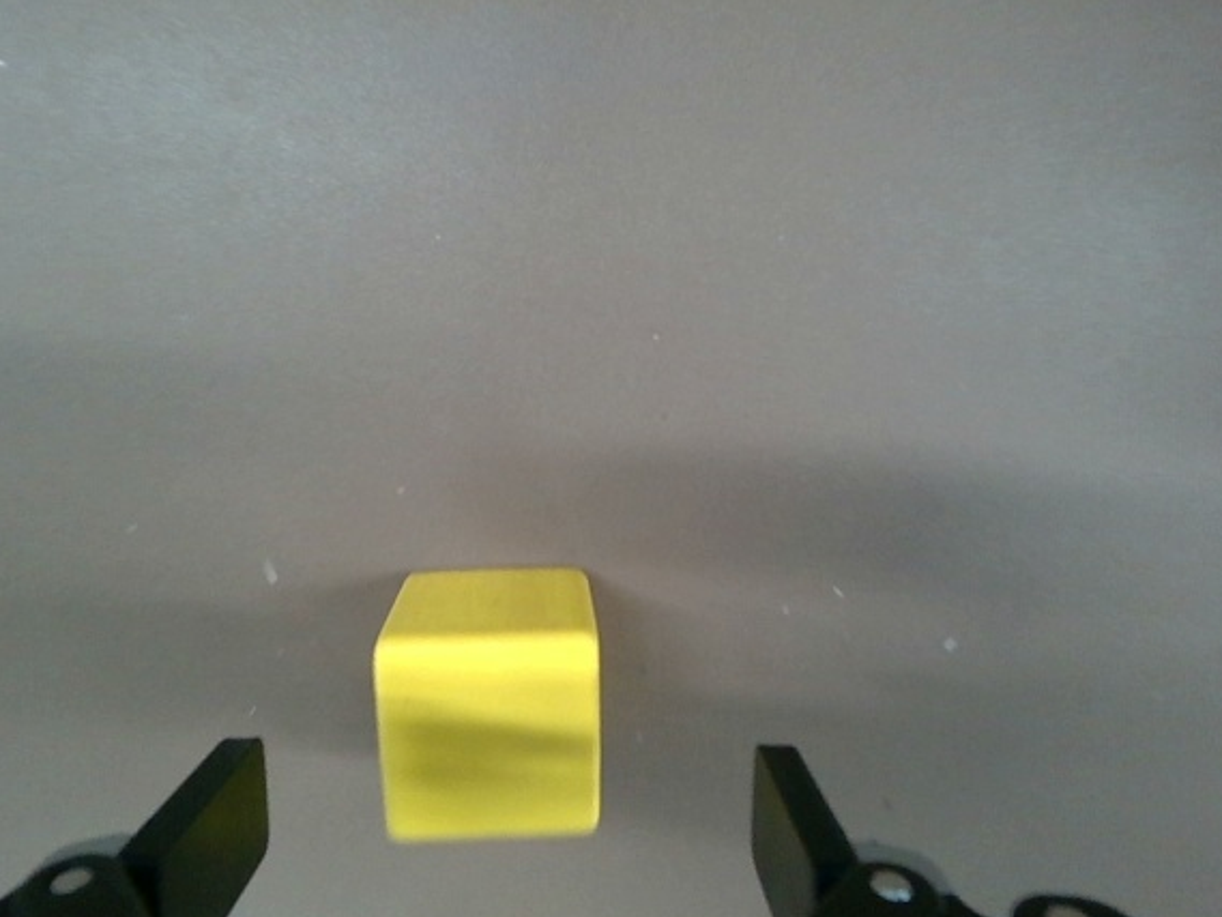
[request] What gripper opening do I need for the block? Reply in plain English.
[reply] Something like 1.9 inches.
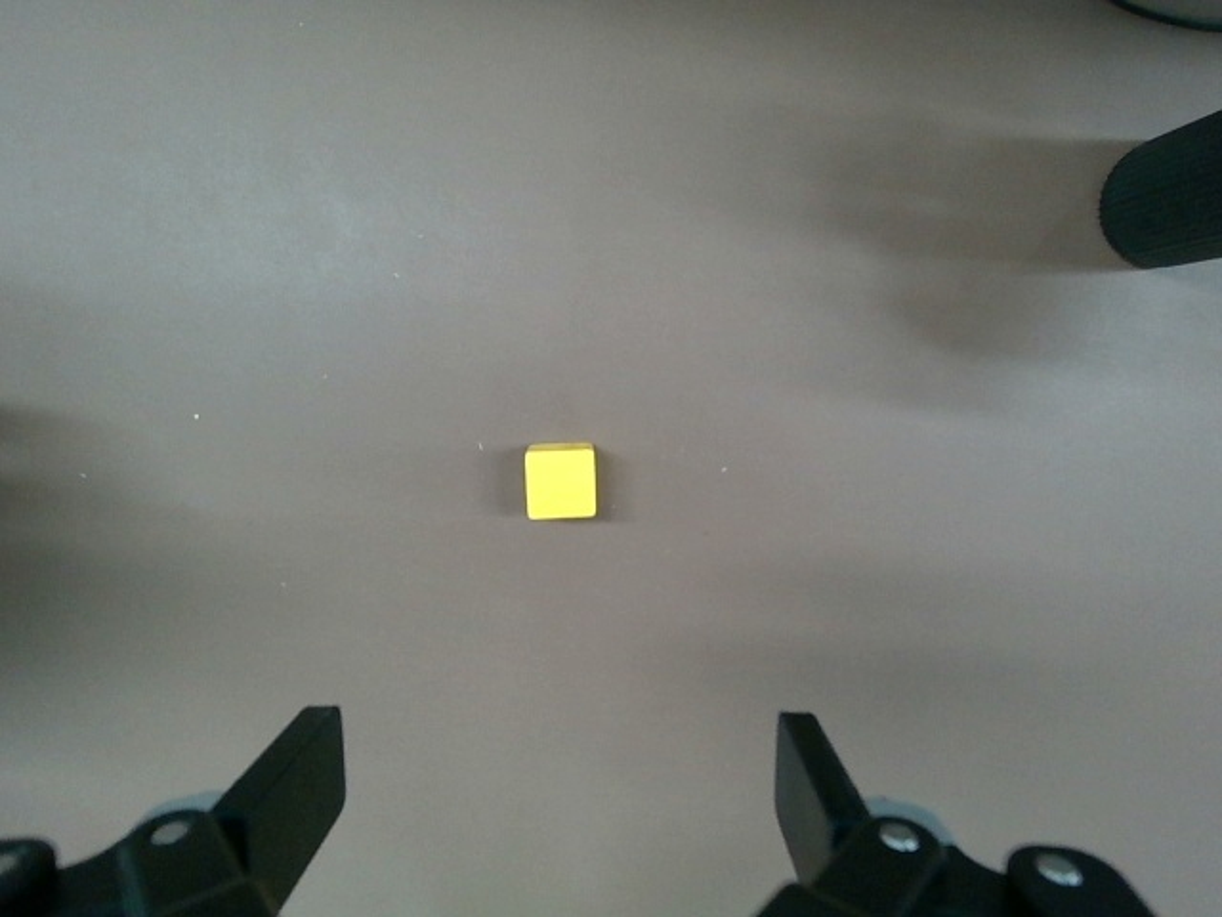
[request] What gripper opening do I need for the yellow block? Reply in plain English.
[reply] Something like 2.0 inches.
